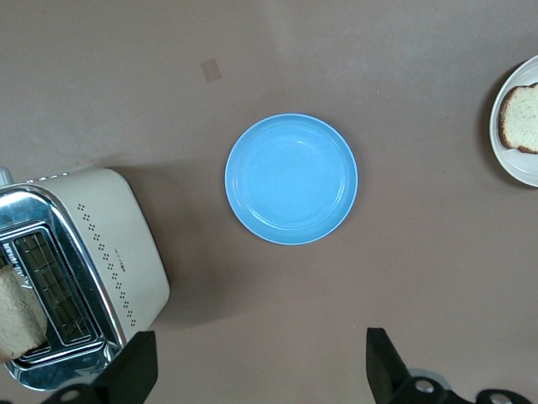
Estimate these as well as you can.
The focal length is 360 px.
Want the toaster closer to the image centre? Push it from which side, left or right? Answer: Left.
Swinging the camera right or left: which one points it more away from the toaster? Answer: Right.
